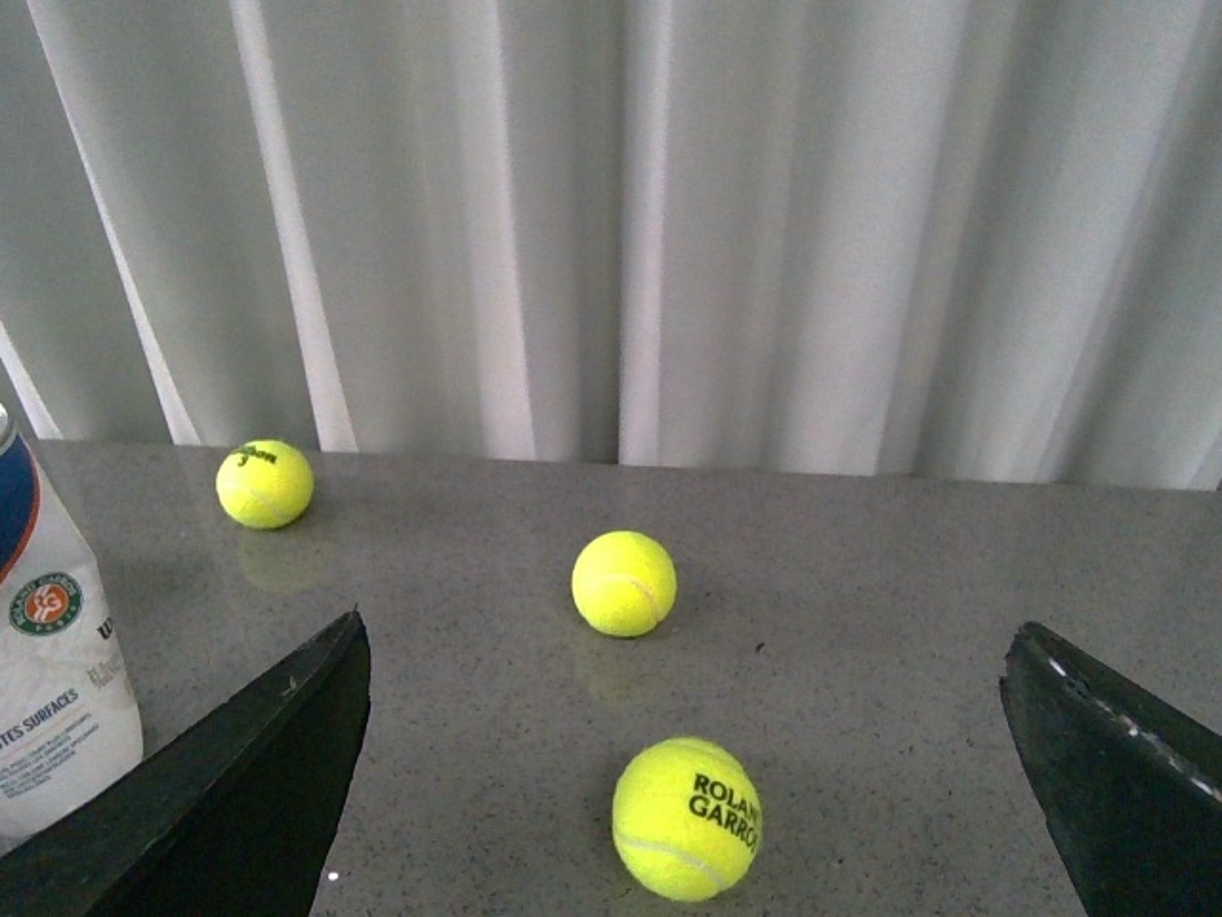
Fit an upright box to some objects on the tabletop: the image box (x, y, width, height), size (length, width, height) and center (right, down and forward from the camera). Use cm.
- yellow tennis ball: [613, 737, 151, 165]; [5.8, 5.6, 6.5]; [3.2, 17.0, 33.6] cm

